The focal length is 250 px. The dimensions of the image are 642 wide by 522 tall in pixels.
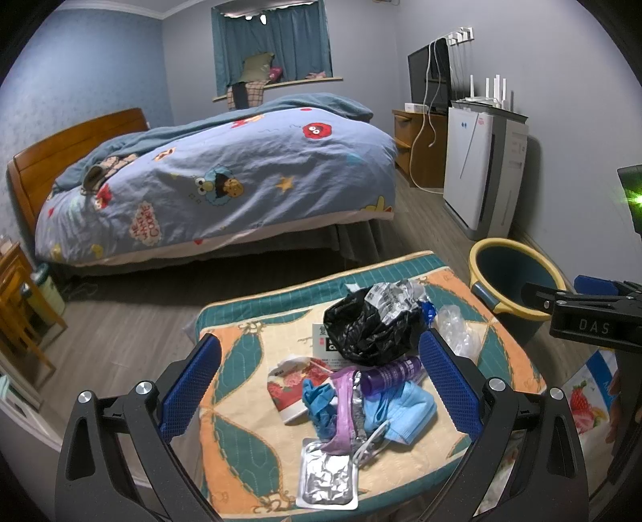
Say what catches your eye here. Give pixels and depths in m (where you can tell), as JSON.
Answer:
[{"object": "blue face mask", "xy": [405, 414], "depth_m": 0.245}, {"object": "patterned cushion", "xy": [237, 434], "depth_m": 0.262}, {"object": "blue glove", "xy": [319, 406], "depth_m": 0.247}, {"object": "crumpled black bag", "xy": [369, 325], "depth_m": 0.305}, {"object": "purple spray bottle", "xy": [391, 376], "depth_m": 0.274}, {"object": "foil packet", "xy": [327, 480]}]

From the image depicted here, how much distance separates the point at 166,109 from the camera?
2.334 m

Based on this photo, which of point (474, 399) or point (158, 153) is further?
point (158, 153)

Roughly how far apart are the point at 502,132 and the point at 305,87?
8.508ft

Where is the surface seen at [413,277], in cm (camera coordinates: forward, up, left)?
(47.6, -2.5, -18.7)

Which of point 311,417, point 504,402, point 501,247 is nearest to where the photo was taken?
point 504,402

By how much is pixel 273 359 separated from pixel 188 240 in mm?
524

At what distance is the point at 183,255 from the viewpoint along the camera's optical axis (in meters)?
0.726

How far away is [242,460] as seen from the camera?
23.1 cm

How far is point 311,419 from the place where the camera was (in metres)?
0.281

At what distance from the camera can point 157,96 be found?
6.790 feet

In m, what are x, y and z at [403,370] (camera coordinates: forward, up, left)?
(0.281, -0.132, -0.103)

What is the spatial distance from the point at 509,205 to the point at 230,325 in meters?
1.152

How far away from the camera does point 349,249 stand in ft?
2.301

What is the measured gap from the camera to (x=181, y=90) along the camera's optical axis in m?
2.307

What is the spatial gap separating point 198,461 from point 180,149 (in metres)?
0.912

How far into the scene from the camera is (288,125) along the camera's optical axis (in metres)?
0.600

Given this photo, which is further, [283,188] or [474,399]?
[283,188]
